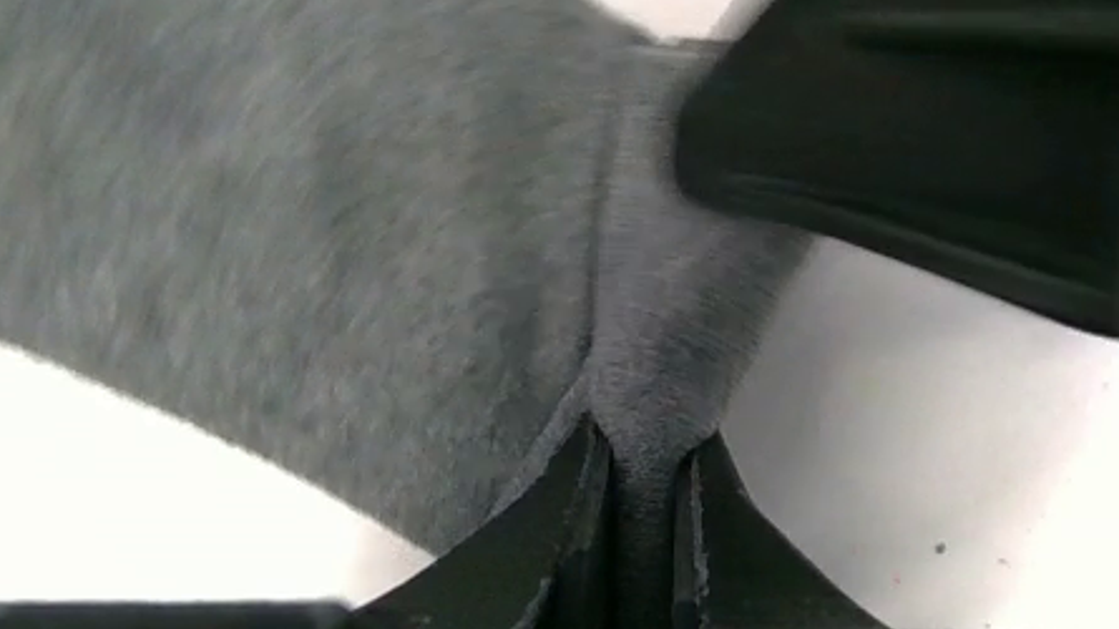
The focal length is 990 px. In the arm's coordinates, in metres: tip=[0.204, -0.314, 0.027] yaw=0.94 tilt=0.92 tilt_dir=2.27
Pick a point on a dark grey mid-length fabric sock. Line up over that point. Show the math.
Dark grey mid-length fabric sock: at (255, 134)
Spot straight below the gripper: (656, 440)
Error right in the picture ~ -0.059 m
Error up in the picture ~ 0.046 m
Picture right, in the arm's axes = (cos(yaw), sin(yaw)) = (cos(0.94), sin(0.94)) = (0.590, 0.808)
Picture up, in the arm's axes = (-sin(yaw), cos(yaw)) = (-0.808, 0.590)
Move = error right * picture right + error up * picture up = -0.059 * (0.590, 0.808) + 0.046 * (-0.808, 0.590) = (-0.072, -0.021) m
Goal = tip + move = (0.204, -0.314) + (-0.072, -0.021) = (0.132, -0.335) m
Length of the move = sqrt((-0.072)**2 + (-0.021)**2) = 0.075 m
Lined up already (within 0.02 m)? 0.075 >= 0.02, so no
